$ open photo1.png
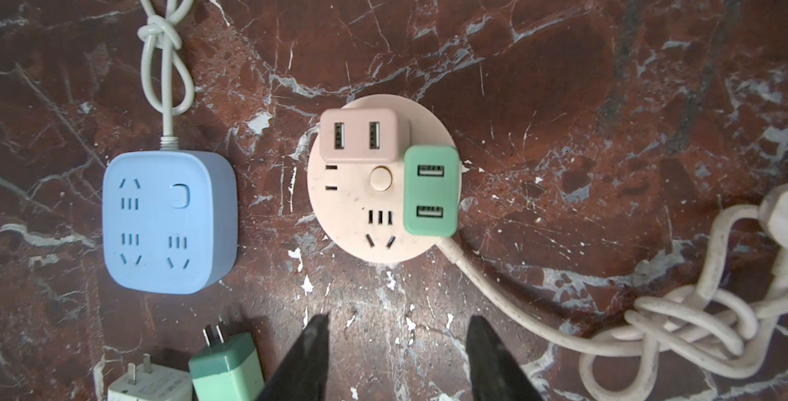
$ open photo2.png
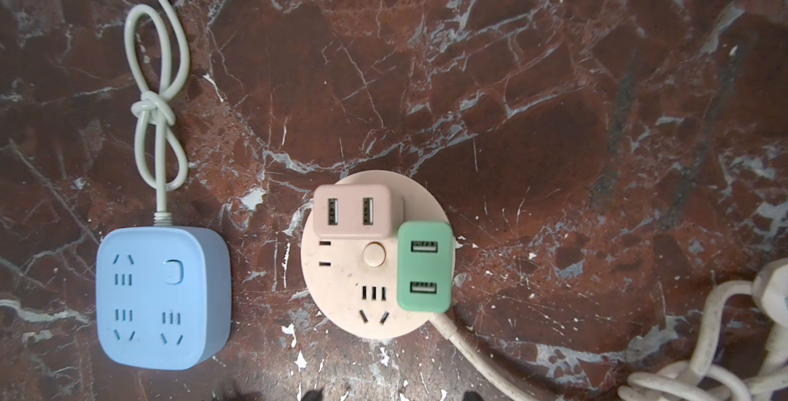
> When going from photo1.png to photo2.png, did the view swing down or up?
up
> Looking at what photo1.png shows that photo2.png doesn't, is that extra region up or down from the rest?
down
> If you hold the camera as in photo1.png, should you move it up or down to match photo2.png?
up
